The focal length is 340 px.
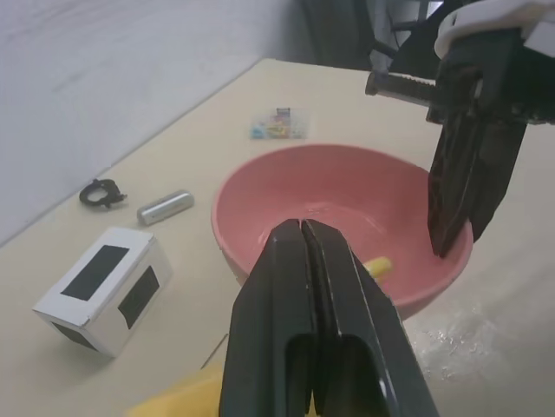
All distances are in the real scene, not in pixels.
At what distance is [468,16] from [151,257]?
31.6 cm

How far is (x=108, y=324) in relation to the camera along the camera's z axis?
0.991 ft

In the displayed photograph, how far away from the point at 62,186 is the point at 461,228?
56.6cm

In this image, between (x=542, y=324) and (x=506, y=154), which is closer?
(x=506, y=154)

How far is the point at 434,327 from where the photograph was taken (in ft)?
1.022

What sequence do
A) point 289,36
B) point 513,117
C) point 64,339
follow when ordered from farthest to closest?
1. point 289,36
2. point 64,339
3. point 513,117

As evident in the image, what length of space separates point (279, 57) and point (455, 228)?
0.826 meters

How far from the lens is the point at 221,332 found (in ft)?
1.072

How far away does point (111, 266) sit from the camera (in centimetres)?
32.1

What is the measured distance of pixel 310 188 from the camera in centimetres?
26.7

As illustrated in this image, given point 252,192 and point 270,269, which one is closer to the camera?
point 270,269

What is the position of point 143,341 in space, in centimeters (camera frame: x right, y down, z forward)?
(-12.8, 12.7, 32.7)

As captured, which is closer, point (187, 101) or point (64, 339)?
point (64, 339)

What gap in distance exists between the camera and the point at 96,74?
21.20 inches

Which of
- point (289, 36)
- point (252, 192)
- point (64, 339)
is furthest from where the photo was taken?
point (289, 36)

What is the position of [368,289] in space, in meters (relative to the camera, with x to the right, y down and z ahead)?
(0.018, 0.015, 0.065)

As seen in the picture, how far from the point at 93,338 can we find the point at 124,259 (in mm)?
73

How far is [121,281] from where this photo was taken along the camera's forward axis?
1.013 feet

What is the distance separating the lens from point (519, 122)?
5.97 inches

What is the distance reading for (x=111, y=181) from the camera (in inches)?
20.20

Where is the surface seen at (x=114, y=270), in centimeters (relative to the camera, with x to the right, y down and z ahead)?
(-15.0, 5.7, 31.5)

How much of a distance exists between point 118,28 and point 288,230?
607mm

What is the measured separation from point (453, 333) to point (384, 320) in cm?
29.7
